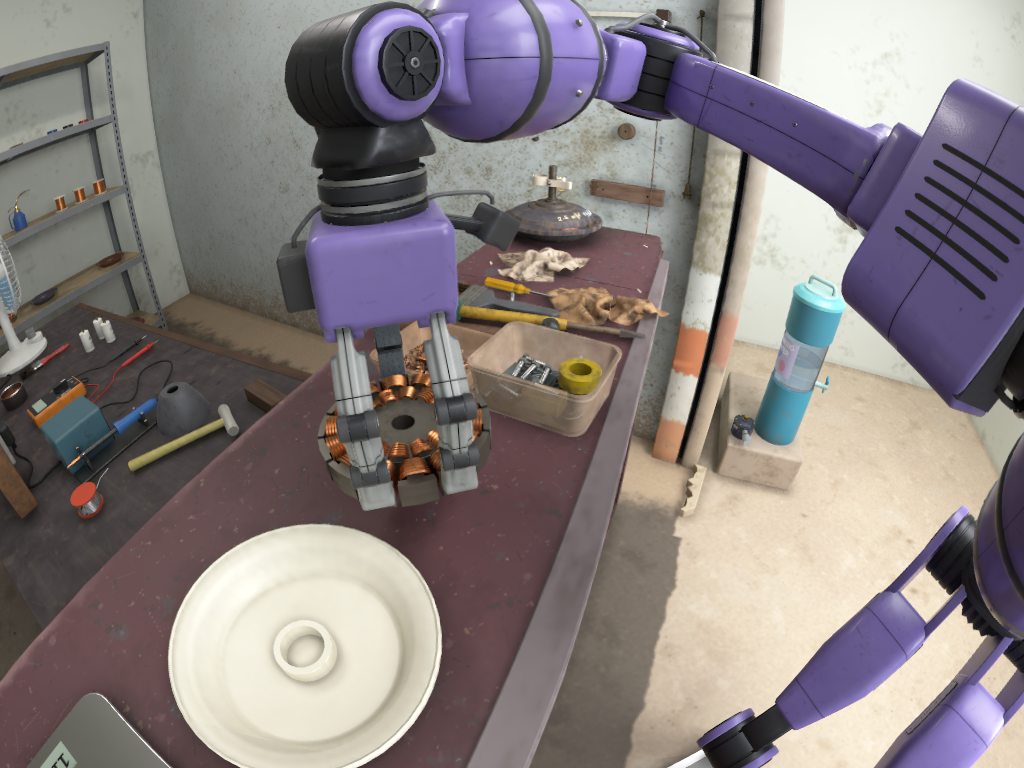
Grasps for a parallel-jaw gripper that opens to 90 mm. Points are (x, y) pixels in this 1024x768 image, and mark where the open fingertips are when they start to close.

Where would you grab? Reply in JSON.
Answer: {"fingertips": [[271, 678], [342, 627]]}

